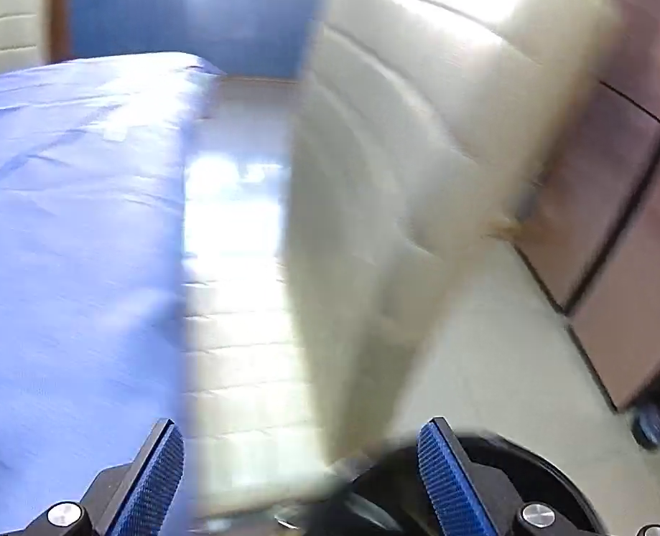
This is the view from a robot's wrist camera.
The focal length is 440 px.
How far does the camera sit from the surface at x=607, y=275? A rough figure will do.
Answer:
123 cm
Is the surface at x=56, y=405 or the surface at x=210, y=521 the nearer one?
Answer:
the surface at x=56, y=405
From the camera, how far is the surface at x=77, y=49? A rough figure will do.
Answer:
247 cm
